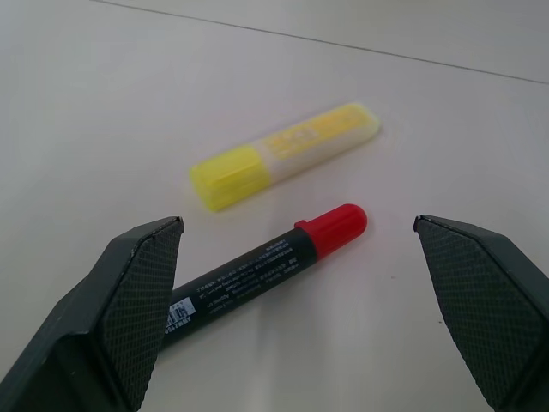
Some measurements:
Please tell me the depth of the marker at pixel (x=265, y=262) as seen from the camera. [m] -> About 0.135 metres.
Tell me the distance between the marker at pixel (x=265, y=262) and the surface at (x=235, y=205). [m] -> About 0.047 metres.
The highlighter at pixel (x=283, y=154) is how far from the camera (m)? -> About 0.173 metres.
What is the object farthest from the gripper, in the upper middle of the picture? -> It is a yellow and white highlighter.
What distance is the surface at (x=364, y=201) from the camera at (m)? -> About 0.176 metres.
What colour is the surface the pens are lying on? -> Pale grey or off-white.
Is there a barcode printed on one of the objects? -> Yes, there is a barcode on the black marker.
